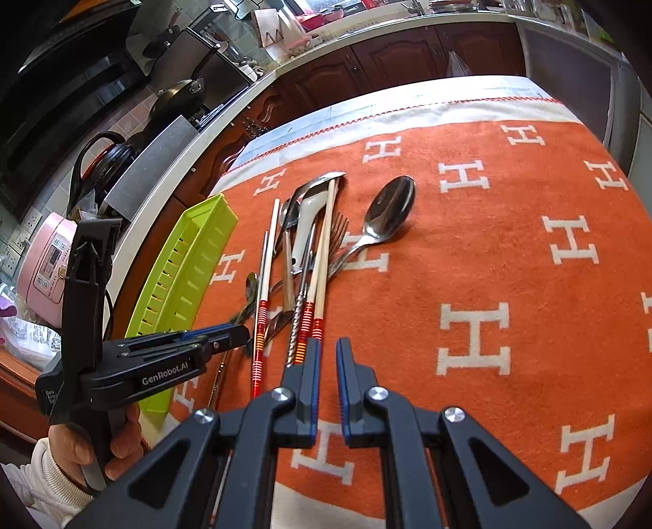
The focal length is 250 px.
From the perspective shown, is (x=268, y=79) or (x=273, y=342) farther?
(x=268, y=79)

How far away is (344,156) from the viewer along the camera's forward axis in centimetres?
28.8

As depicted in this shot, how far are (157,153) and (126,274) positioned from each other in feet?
1.06

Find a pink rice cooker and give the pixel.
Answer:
(49, 261)

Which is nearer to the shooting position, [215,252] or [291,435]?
[291,435]

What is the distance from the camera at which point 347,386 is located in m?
0.08

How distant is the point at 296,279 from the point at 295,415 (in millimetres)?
153

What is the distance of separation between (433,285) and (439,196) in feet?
0.28

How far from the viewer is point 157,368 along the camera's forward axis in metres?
0.11

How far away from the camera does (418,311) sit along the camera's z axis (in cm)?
15.5

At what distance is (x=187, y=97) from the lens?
0.60 metres

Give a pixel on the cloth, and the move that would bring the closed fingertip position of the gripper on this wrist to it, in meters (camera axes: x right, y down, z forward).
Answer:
(530, 244), offset (0.144, -0.062, 0.003)

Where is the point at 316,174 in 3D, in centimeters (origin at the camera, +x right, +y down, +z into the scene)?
(-1.3, -13.5, 29.6)

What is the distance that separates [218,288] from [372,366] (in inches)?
8.09

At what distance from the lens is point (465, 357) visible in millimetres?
125

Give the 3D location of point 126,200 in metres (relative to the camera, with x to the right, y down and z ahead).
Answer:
(-0.439, -0.175, 0.395)

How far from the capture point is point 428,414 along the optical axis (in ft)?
0.23

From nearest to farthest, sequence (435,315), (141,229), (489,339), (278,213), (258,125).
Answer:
(489,339) < (435,315) < (278,213) < (141,229) < (258,125)

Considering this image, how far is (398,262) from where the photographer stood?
0.18 meters
